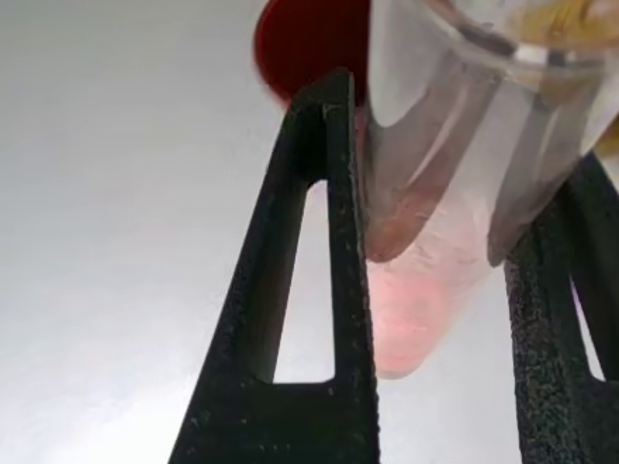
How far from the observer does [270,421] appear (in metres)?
0.081

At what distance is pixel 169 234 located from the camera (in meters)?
0.477

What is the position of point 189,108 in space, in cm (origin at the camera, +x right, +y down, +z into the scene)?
(-6.6, -6.9, 50.5)

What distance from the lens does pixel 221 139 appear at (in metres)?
0.492

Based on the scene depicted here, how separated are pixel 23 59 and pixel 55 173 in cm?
9.0

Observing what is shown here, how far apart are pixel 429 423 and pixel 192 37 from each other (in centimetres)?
26.1

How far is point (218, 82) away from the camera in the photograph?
1.663 ft

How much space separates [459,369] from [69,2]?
33.6 cm

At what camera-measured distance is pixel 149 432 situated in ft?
1.435

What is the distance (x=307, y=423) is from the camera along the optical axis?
0.265ft

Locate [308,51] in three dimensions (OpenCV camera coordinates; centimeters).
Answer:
(0.0, -8.7, 42.8)

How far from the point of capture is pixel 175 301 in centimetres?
46.1

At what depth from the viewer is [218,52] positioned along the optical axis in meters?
0.515

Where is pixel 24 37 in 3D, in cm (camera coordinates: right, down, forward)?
(-17.7, -12.2, 56.2)

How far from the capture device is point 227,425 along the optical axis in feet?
0.266
